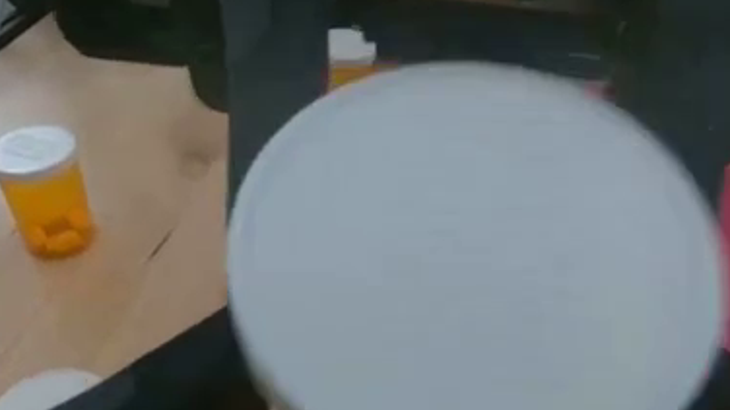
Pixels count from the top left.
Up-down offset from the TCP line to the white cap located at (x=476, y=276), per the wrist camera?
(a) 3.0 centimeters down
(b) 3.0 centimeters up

b

